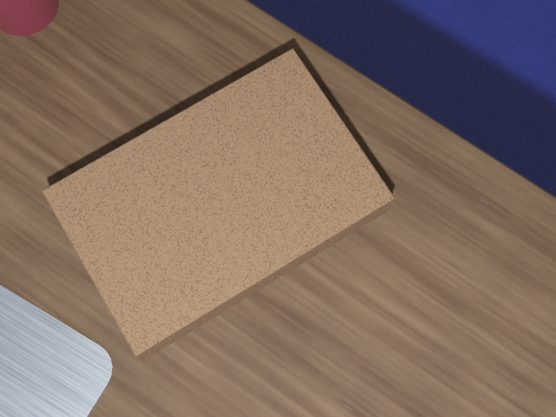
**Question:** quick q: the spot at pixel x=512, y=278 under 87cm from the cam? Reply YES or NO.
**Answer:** YES

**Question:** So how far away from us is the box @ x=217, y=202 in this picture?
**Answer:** 48.1cm

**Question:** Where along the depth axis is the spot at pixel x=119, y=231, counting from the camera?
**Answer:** 47.6cm

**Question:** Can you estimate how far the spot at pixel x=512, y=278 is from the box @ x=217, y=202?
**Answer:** 18.4cm

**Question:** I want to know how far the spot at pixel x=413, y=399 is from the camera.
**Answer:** 48.1cm

